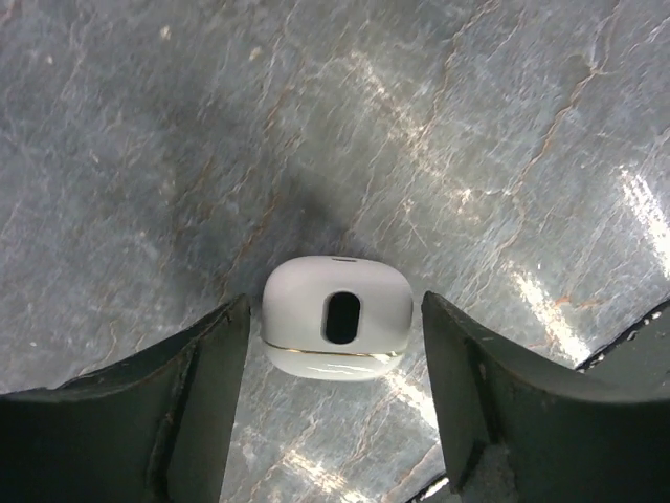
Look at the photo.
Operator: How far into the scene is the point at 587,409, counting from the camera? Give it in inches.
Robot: 2.0 inches
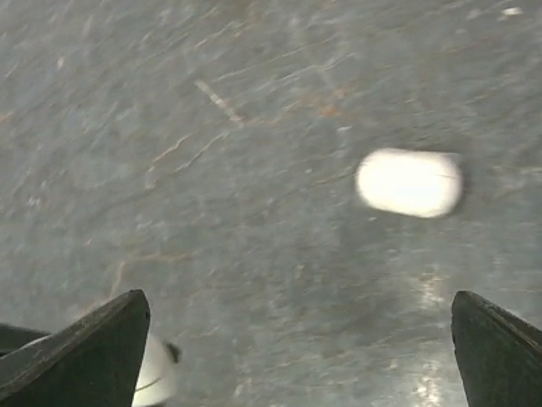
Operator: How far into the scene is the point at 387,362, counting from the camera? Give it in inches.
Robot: 13.3 inches
